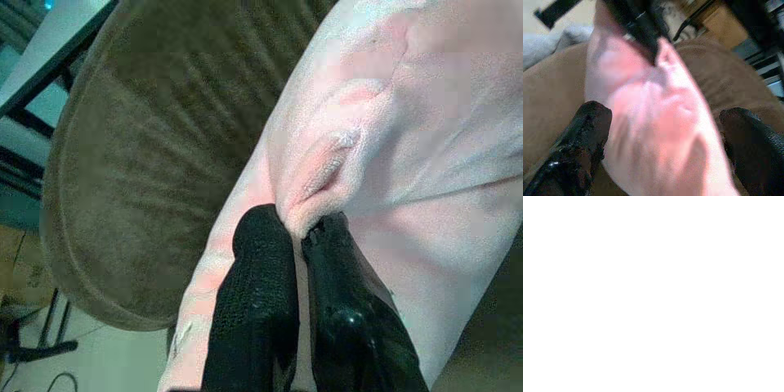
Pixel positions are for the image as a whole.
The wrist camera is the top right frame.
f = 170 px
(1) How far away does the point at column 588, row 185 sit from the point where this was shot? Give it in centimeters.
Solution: approximately 6.9 cm
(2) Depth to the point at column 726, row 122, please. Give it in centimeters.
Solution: approximately 9.4 cm
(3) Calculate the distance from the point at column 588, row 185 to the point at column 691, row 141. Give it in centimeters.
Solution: approximately 6.7 cm
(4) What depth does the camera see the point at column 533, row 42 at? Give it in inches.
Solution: approximately 18.1 in
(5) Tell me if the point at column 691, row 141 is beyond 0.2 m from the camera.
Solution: no
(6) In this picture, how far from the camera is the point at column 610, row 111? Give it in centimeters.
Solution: approximately 10.6 cm
